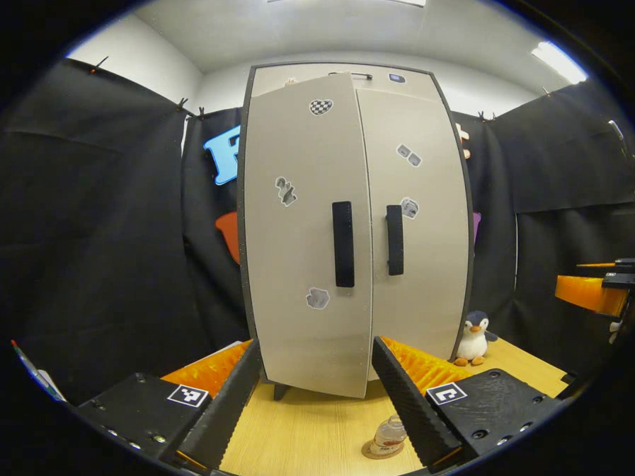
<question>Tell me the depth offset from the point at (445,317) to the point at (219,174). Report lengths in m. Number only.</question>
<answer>0.61</answer>
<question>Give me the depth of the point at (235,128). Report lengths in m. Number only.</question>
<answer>1.02</answer>
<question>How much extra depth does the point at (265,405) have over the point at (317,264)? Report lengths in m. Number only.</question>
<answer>0.07</answer>
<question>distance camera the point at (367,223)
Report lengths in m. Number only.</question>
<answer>0.37</answer>
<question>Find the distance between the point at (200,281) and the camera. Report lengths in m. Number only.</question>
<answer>1.08</answer>
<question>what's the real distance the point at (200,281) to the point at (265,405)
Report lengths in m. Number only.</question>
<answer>0.81</answer>
